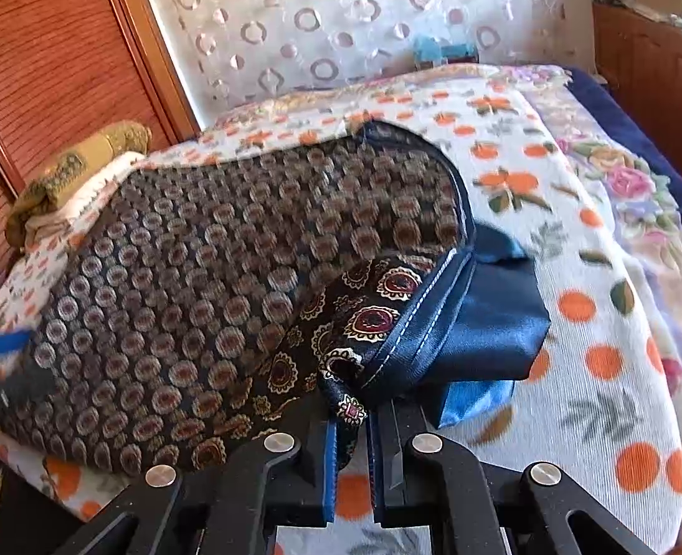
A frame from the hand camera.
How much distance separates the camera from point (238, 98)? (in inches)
I'd say 83.1 inches.
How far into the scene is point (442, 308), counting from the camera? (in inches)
I'd say 4.6 inches.
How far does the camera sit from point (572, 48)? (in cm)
I'd estimate 148.2 centimetres.
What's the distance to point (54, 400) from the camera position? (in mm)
Estimated at 151 millimetres.
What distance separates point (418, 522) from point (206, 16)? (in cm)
Roughly 239.1 centimetres in a straight line.
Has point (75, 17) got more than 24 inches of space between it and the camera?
Yes.
